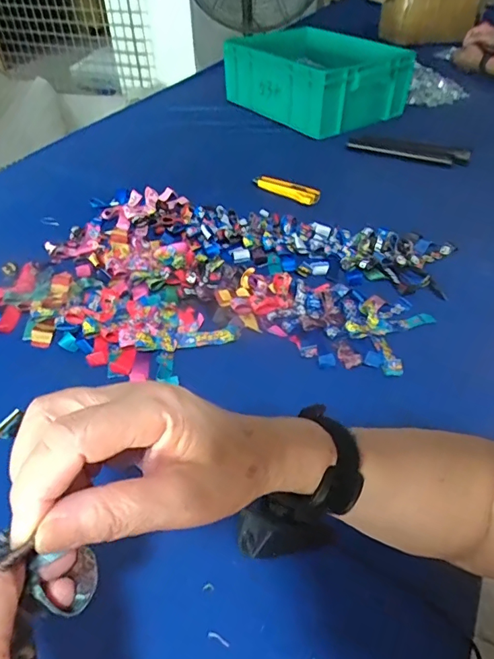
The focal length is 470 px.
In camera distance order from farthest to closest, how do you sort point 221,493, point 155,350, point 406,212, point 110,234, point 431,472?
1. point 406,212
2. point 110,234
3. point 155,350
4. point 431,472
5. point 221,493

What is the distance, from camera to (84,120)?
6.924ft

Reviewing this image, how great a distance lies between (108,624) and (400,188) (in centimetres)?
102.4

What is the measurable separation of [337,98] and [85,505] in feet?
3.451

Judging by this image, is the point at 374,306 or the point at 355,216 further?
the point at 355,216

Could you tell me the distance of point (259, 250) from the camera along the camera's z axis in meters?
0.732

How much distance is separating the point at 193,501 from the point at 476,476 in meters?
0.222

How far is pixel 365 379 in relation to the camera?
550mm

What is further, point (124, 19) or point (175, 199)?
point (124, 19)

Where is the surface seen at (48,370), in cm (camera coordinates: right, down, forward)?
(-24.5, 5.0, 57.9)

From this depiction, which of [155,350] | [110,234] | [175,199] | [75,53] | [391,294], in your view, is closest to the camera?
[155,350]

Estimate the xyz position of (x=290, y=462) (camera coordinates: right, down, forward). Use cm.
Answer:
(2.5, 7.7, 27.0)

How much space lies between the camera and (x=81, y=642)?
13.37 inches

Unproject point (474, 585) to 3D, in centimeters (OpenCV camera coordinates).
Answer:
(18.0, 20.3, 37.1)

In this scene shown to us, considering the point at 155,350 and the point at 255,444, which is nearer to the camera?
the point at 255,444

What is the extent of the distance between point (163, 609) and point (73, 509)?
0.717ft

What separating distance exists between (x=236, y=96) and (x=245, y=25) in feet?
2.219

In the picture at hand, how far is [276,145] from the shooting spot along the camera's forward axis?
1.160m

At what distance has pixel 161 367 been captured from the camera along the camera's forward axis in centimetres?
55.0

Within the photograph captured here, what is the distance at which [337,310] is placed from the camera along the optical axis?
0.619 metres

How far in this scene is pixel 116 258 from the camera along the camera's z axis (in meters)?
0.712

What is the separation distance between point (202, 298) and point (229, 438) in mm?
419

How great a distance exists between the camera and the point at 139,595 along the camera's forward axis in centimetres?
37.1
